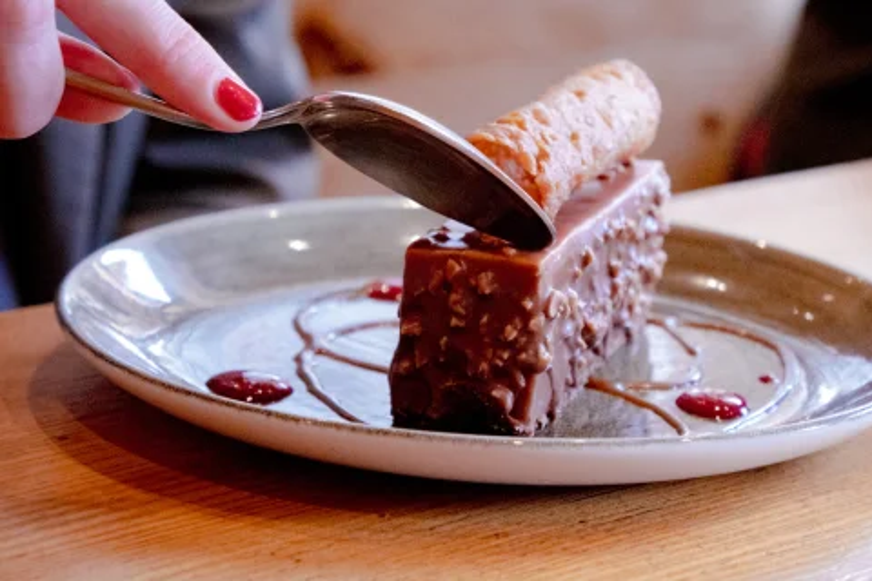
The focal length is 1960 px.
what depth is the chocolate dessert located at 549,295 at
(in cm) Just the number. 47.7
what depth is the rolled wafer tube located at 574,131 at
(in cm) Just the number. 51.9
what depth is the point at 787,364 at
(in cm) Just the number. 54.1
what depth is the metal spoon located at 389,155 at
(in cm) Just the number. 47.2
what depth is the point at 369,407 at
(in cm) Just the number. 49.0
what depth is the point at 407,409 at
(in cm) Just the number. 48.6
